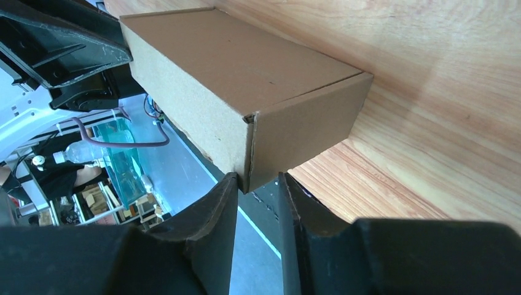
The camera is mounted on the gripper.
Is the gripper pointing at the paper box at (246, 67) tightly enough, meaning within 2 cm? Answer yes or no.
No.
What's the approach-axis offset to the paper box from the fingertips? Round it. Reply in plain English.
Measured along the approach axis, the fingertips are short of the paper box by 5 cm.
